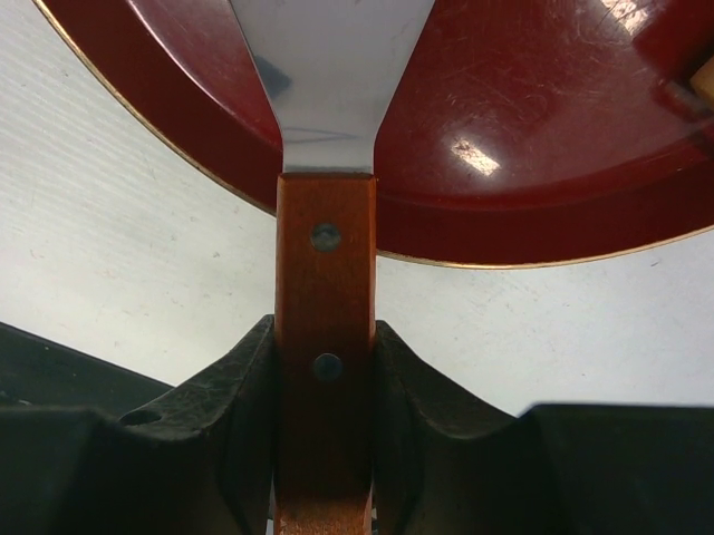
Is the surface at (425,418) further away from the camera than the surface at (63,85)?
=> no
20cm — is the surface at (322,489) closer than that to the camera?
=> yes
how far apart the surface at (632,312) and the surface at (626,300)
Tell me briefly.
=> About 1.1cm, straight-line.
How far is the surface at (632,312) beyond the surface at (566,117) as seen from the camera? Tell me briefly.
=> Looks like 7.7cm.
Tell me the distance from the viewpoint to the surface at (626,300). Tell me briefly.
=> The surface at (626,300) sits about 24.4cm away.
Estimate, in the real 3D scene, the distance from the surface at (425,418) to the surface at (63,85). Tell me briefly.
=> Estimated: 16.5cm.
